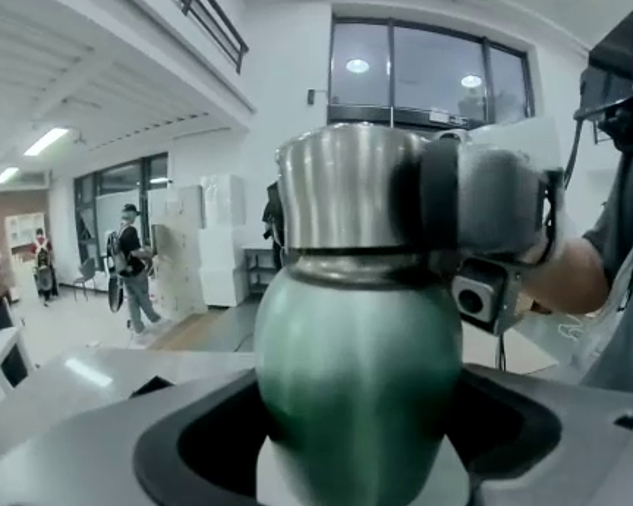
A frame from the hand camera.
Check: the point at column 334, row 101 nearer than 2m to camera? no
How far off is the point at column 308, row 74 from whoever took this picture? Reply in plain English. Maybe 2.7m.
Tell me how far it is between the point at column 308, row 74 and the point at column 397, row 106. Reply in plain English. My estimate is 1.4m.
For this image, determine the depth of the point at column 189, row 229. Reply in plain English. Depth: 2.8m.
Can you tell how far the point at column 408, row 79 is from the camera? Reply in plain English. Approximately 2.7m.
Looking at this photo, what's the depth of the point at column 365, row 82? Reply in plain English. The camera is 2.8m from the point at column 365, row 82.
